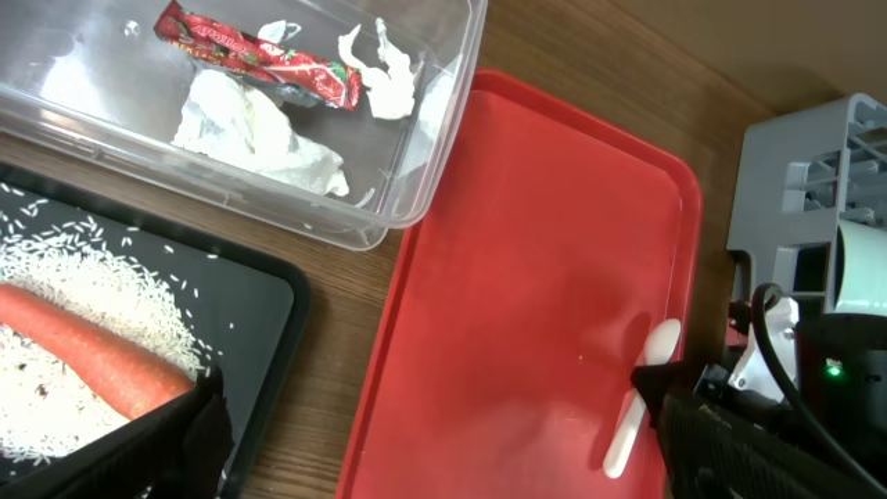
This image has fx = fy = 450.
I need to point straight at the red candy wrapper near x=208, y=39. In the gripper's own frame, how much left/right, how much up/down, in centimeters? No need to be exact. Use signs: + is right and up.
[-16, 7]
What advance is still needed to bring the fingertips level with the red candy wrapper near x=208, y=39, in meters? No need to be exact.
0.26
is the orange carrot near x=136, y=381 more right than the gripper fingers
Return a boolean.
False
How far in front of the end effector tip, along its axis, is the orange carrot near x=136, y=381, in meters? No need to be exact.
0.14
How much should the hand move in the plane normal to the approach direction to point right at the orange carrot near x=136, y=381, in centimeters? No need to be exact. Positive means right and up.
[-19, -12]
